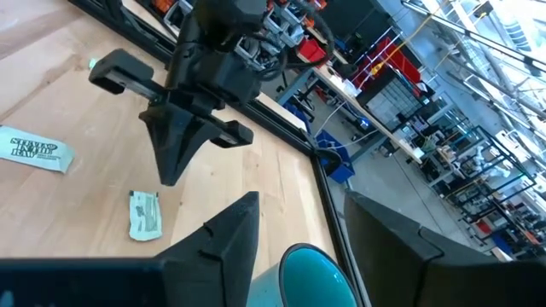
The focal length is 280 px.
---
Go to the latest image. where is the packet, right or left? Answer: Left.
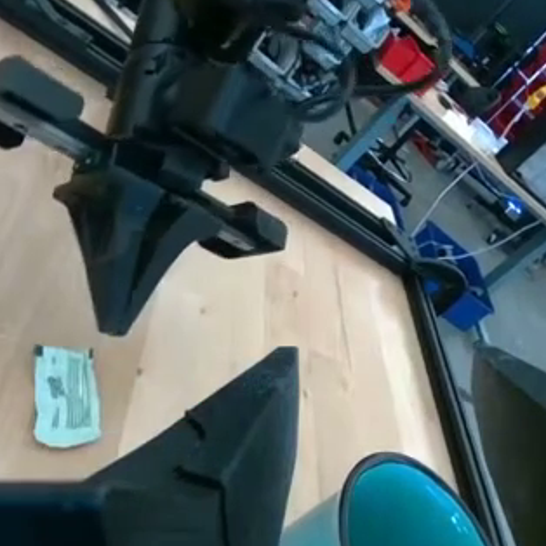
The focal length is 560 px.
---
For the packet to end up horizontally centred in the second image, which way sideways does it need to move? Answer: Right.
